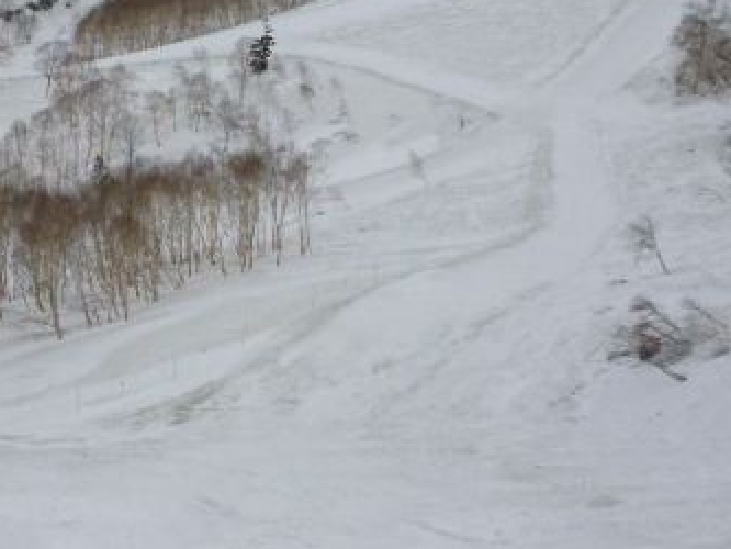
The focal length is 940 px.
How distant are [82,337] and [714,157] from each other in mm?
26766

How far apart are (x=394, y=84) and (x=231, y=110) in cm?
1077

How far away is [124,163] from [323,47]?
19579 millimetres

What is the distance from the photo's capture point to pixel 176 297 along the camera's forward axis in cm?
3652

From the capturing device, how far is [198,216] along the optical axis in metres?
44.3

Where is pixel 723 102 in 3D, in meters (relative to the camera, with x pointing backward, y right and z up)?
(-49.66, 17.18, 8.54)

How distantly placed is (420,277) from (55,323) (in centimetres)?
1438

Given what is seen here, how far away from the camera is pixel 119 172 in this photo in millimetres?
52695

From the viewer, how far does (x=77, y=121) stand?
59.0 meters

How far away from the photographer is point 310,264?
3675 centimetres

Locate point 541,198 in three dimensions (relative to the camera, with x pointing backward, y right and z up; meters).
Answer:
(-40.81, 7.05, 3.19)

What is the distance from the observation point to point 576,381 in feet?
71.1

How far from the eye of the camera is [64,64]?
73.3 metres

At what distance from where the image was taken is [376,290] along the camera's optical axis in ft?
101

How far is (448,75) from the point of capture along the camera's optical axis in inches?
2465

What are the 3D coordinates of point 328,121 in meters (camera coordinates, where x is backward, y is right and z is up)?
(-57.76, -2.44, 9.36)
